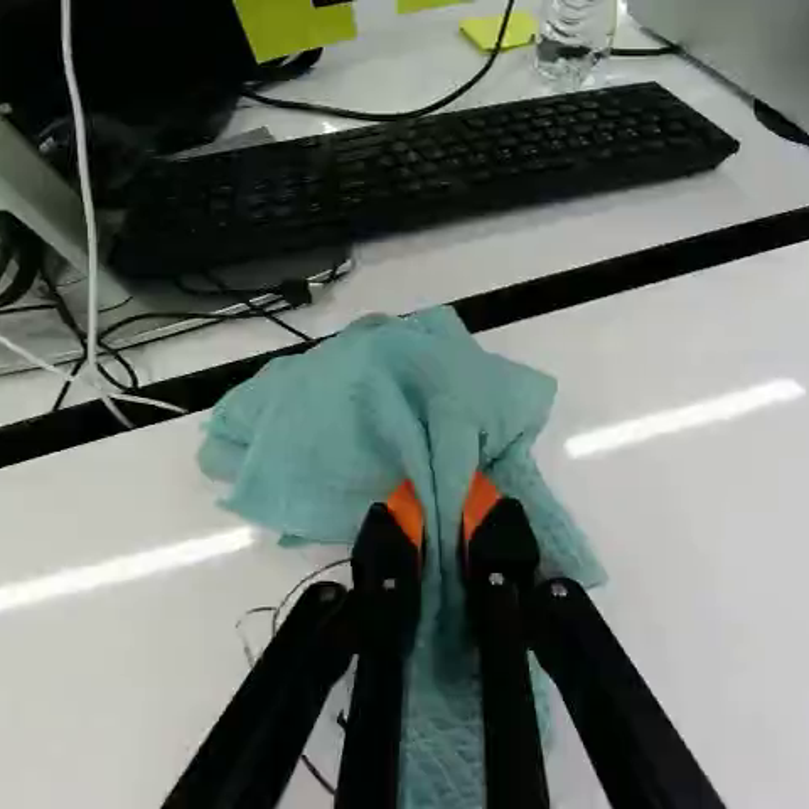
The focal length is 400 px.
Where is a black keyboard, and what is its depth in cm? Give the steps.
Position in the image: (213, 211)
Edge pixels: (124, 226), (714, 126)
Span in pixels = √((714 - 124)² + (226 - 126)²) = 598 px
True span ≈ 43.0 cm
Depth = focal length × true span / span in pixels = 400 × 43.0 / 598 = 28.8 cm
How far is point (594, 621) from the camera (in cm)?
11.3
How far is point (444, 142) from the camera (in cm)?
30.0
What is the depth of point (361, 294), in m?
0.276
